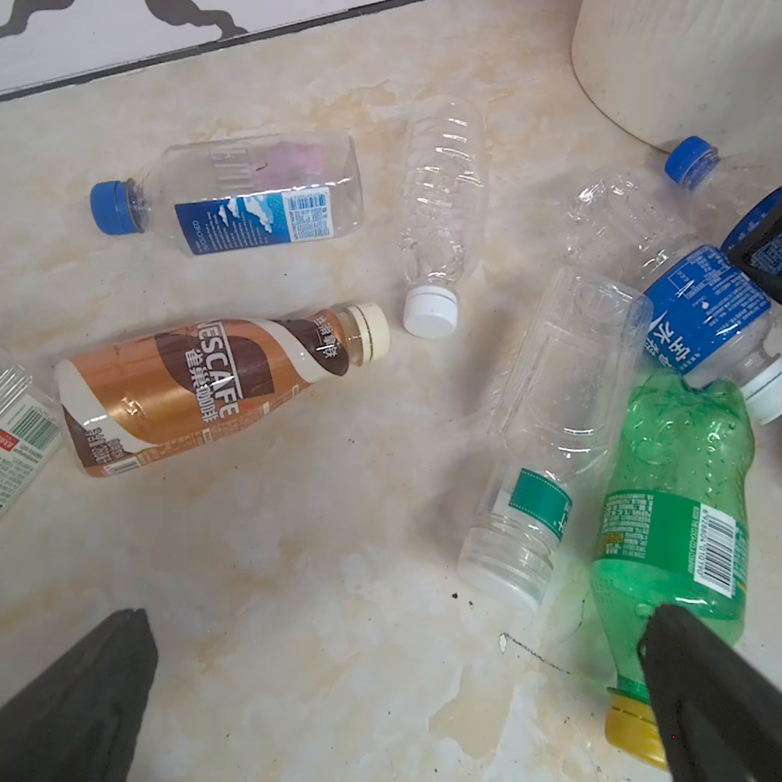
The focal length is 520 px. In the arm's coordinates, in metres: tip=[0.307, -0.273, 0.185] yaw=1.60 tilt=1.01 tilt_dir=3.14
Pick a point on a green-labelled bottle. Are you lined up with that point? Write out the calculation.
Green-labelled bottle: pixel (672, 542)
Going straight down, the gripper lands at: (372, 666)
Offset right in the image: about 0.125 m
Offset up in the image: about 0.041 m
Image right, in the arm's axes = (cos(yaw), sin(yaw)) = (cos(1.60), sin(1.60)) = (-0.029, 1.000)
Image up, in the arm's axes = (-sin(yaw), cos(yaw)) = (-1.000, -0.029)
Move = offset right * image right + offset up * image up = 0.125 * (-0.029, 1.000) + 0.041 * (-1.000, -0.029) = (-0.045, 0.124) m
Goal = tip + move = (0.307, -0.273) + (-0.045, 0.124) = (0.262, -0.149) m
Length of the move = sqrt((-0.045)^2 + 0.124^2) = 0.132 m
Lined up (within 0.02 m)? 0.132 >= 0.02, so no
